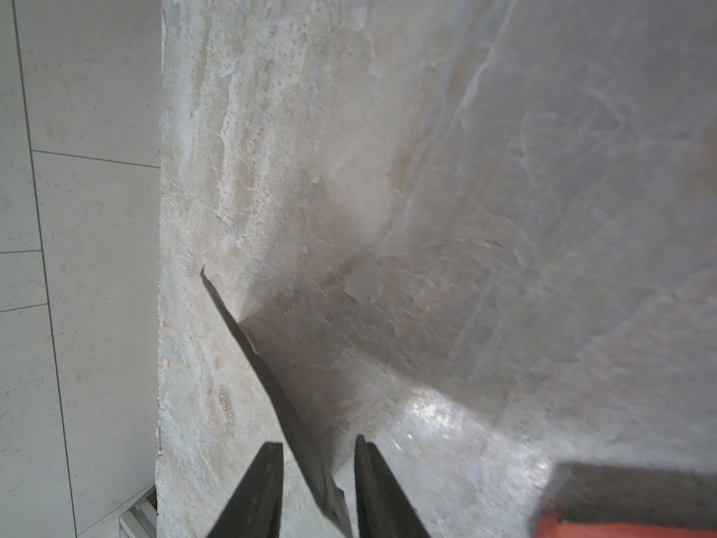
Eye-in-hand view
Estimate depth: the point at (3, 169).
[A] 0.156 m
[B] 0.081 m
A
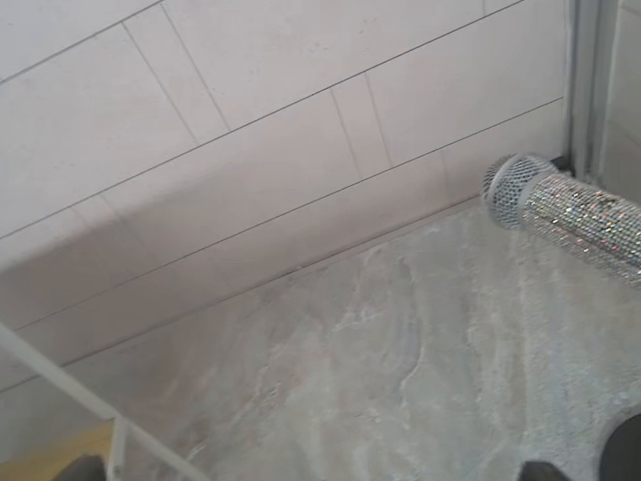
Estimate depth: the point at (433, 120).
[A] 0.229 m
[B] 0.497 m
B
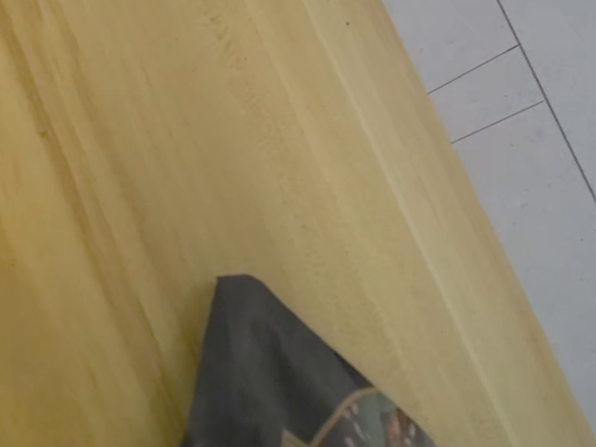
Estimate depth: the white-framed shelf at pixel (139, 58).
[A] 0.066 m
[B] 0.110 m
B
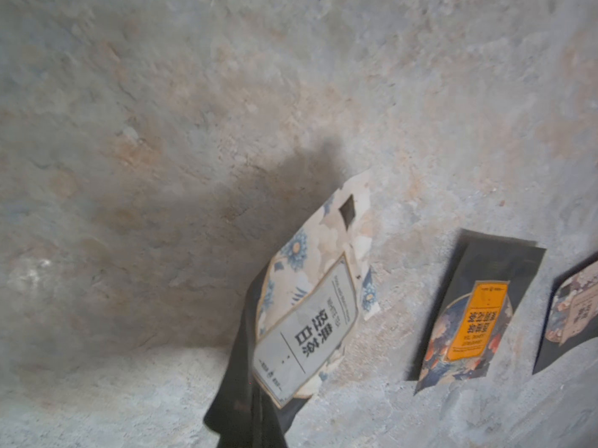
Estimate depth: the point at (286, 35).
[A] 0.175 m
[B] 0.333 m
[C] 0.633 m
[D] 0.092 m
D
